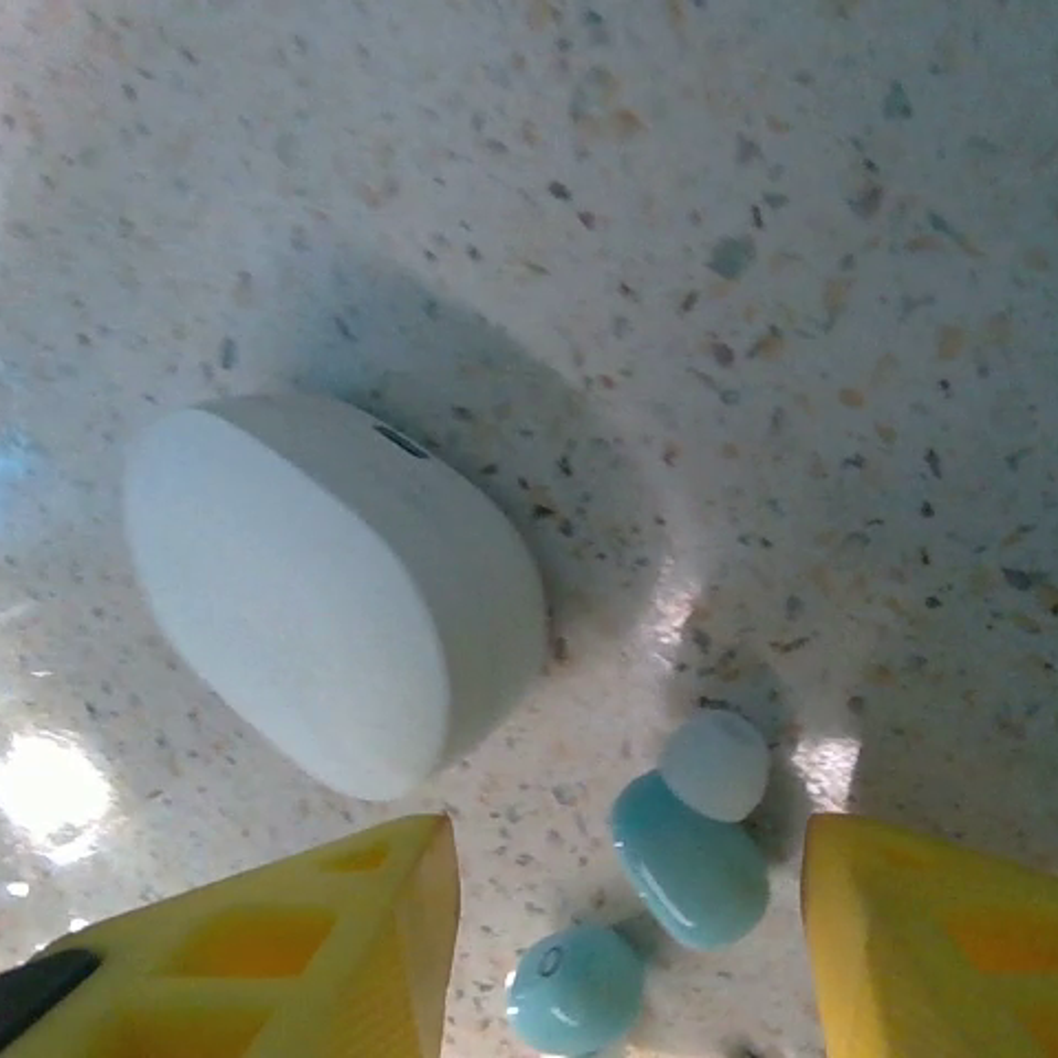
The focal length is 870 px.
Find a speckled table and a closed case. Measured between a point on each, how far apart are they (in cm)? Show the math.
Speckled table: pixel (966, 331), depth ≈ 7.9 cm
Closed case: pixel (327, 585), depth ≈ 9.8 cm
Offset in the image plane ≈ 6.9 cm
Depth offset = 9.8 - 7.9 = 1.9 cm
Straight-line distance = √(offset in the image plane² + depth offset²) = √(6.9² + 1.9²) = 7.2 cm
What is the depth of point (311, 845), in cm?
15.9
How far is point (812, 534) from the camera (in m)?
0.092
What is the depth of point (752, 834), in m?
0.106
